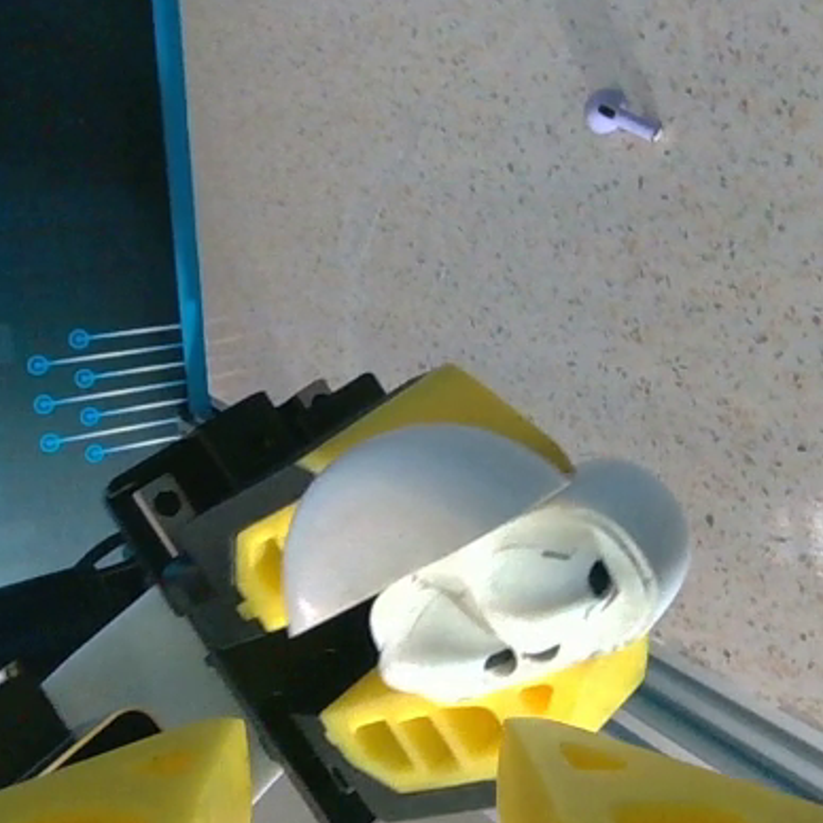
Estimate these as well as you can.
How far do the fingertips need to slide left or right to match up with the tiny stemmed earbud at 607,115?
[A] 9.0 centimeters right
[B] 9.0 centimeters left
A

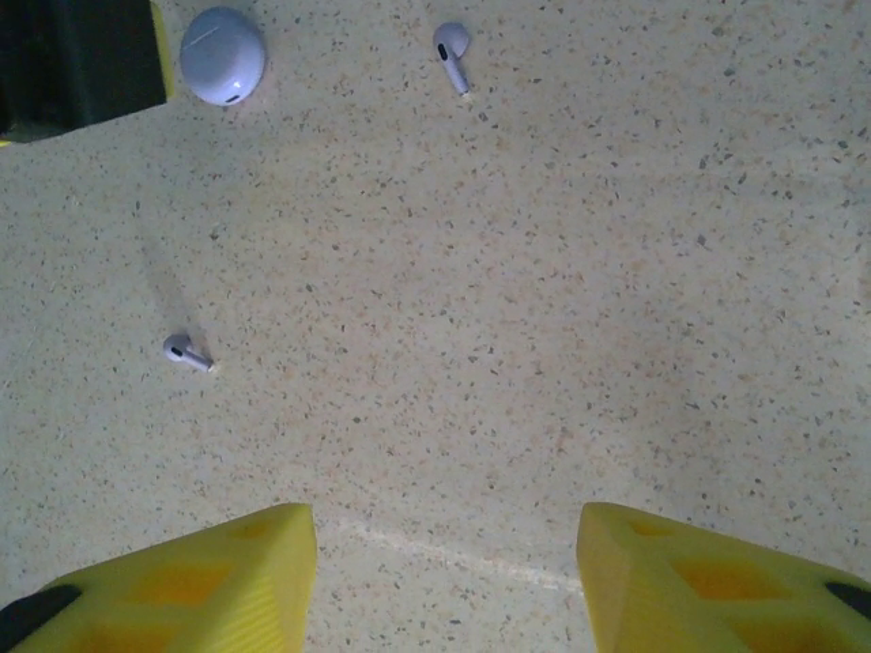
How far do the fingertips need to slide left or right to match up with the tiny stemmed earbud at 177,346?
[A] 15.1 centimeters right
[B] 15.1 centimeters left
B

